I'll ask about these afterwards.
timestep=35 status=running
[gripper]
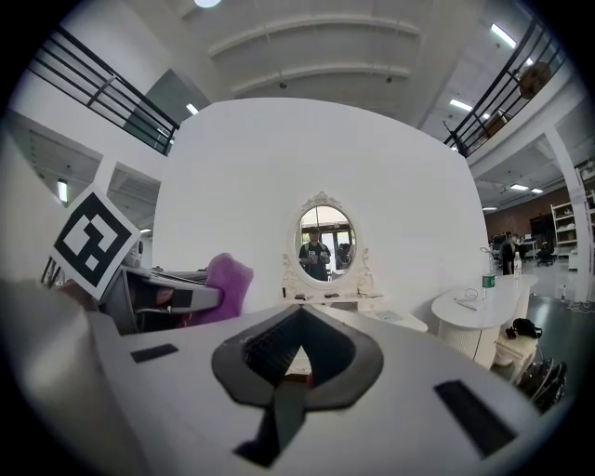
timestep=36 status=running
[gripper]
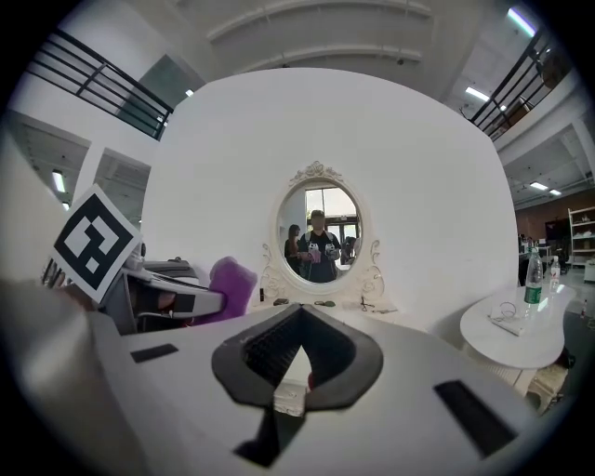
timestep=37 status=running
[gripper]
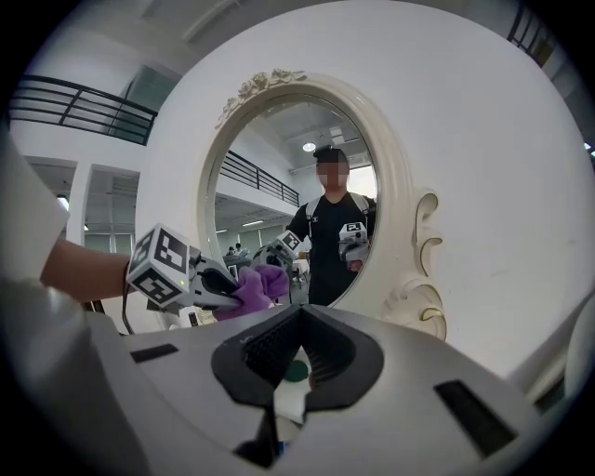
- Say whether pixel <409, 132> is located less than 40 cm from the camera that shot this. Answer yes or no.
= yes
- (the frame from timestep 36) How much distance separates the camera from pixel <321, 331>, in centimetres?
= 7.9
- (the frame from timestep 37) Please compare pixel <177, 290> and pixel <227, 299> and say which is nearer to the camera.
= pixel <177, 290>
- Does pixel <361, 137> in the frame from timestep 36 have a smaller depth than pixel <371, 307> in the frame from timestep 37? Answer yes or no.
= no
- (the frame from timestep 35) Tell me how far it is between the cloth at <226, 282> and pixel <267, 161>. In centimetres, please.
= 118.2
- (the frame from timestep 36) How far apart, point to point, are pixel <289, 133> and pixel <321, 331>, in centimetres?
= 99.6
